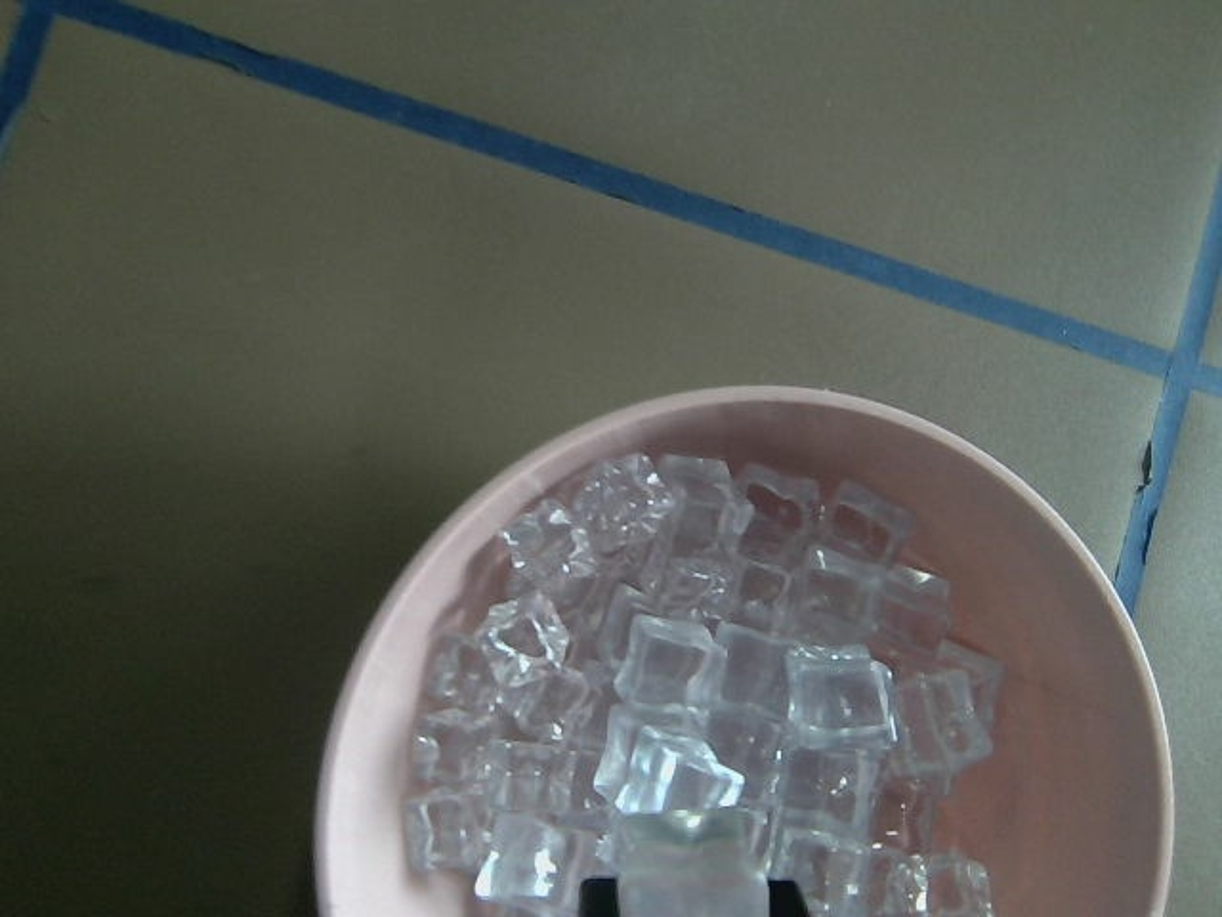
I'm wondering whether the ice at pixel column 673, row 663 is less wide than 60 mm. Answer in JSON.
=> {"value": true}
